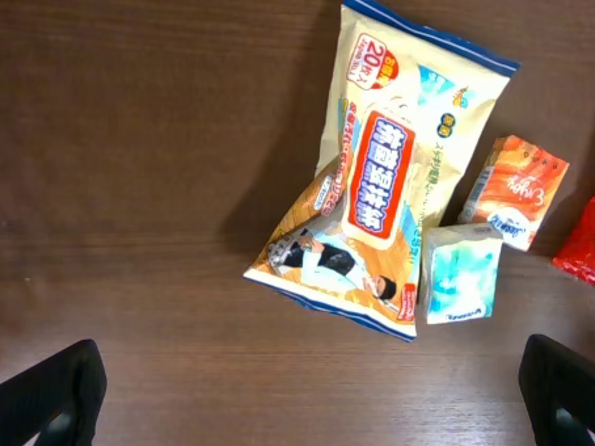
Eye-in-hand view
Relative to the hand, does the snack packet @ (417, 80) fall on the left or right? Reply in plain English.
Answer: Right, as far as I can tell.
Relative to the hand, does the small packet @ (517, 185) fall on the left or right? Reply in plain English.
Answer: Right, as far as I can tell.
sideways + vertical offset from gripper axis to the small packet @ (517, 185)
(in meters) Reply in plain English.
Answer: Move the gripper 0.151 m right and 0.051 m down.
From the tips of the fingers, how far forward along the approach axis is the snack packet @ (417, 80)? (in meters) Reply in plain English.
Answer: It's 0.242 m.
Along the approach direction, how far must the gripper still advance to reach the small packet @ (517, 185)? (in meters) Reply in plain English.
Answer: 0.224 m along the approach axis.
